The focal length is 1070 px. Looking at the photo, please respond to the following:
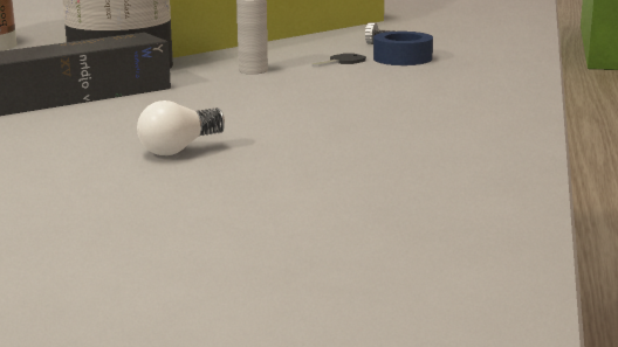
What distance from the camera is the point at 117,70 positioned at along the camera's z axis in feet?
2.649

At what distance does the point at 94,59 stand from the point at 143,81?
1.75 inches

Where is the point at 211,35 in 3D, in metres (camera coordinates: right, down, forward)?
(-0.088, -0.123, 0.960)

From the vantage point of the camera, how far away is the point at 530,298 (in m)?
0.476

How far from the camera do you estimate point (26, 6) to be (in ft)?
3.929

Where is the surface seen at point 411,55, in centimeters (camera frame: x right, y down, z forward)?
(8.5, -9.8, 90.1)

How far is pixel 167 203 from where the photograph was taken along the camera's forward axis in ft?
1.945

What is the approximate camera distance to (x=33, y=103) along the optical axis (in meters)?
0.778

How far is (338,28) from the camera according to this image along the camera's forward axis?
3.457ft

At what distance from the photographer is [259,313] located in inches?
18.19

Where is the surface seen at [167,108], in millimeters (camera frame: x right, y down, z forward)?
(-87, -40, 661)

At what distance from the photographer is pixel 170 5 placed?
3.037 feet

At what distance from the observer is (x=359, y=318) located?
457 millimetres
